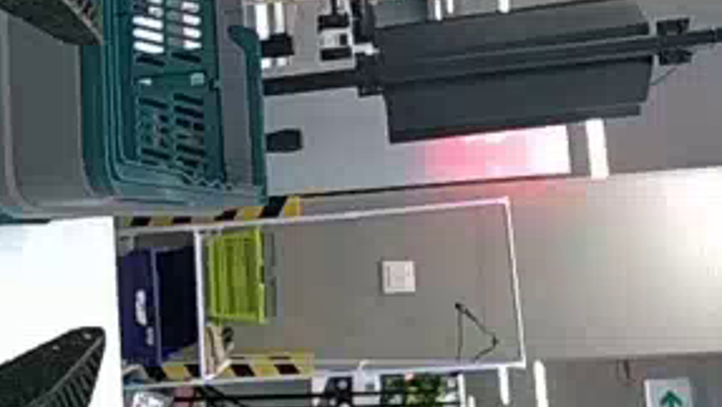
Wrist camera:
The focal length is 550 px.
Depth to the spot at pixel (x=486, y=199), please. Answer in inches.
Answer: Approx. 81.0 inches.
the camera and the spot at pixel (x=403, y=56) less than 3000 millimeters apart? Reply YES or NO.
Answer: YES.
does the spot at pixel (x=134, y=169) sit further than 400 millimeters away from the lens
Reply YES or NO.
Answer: NO.
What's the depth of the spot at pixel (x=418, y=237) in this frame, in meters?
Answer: Approx. 2.223 meters.
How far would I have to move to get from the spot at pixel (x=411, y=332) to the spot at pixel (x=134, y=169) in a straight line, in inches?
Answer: Approx. 80.3 inches.
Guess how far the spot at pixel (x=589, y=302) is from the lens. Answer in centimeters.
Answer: Approx. 216.2 centimeters.
